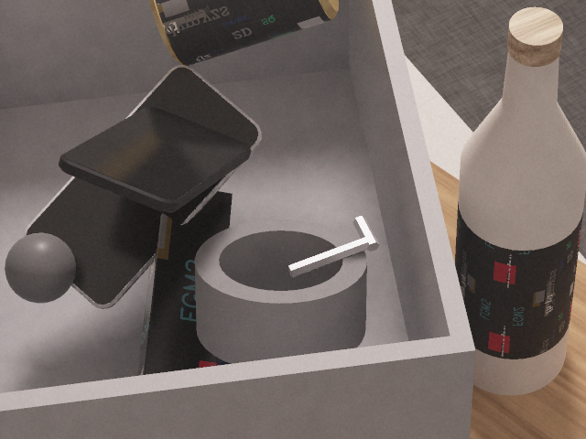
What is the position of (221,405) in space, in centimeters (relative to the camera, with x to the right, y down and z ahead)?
(-4.1, 10.6, 121.8)

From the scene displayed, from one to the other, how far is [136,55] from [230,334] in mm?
324

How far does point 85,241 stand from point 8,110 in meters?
0.21

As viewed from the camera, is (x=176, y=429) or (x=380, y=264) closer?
(x=176, y=429)

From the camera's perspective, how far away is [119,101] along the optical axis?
5.151 ft

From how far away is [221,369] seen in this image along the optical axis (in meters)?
1.21

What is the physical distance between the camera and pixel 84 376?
141.3cm

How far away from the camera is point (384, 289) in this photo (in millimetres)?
1453

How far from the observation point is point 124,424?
4.001 ft

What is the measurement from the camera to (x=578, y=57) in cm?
284.2

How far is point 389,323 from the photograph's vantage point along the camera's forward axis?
1434 millimetres

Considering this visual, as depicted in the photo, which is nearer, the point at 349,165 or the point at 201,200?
the point at 201,200

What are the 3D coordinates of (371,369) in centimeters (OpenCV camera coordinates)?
(4.4, 8.5, 121.2)

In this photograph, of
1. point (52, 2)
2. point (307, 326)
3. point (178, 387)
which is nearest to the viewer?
point (178, 387)

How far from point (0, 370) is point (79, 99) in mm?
246

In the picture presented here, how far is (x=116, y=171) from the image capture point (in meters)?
1.26

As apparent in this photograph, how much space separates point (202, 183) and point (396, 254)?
0.19 m
